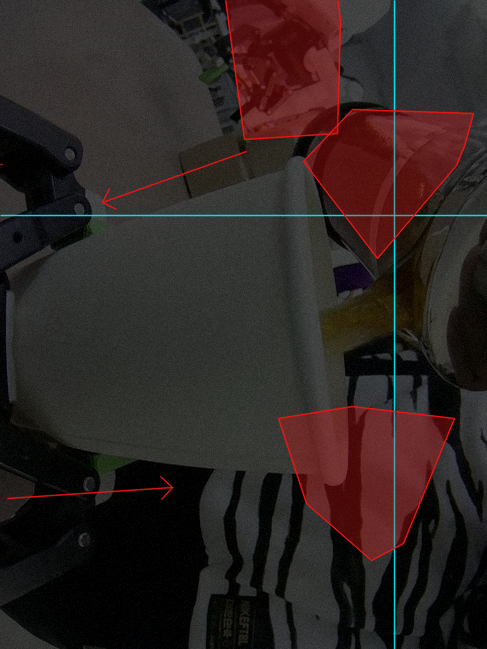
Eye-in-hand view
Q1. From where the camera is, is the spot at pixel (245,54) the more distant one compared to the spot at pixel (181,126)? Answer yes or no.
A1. no

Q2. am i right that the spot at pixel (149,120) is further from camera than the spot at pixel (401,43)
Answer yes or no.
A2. no

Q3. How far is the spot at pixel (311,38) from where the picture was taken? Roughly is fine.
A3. 38 cm

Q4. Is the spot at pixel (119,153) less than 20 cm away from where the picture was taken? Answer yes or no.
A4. no

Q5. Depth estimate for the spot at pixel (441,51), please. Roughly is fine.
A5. 239 cm

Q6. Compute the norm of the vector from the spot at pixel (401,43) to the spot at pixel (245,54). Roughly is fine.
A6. 477 cm

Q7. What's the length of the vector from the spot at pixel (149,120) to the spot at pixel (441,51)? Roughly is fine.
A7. 367 cm

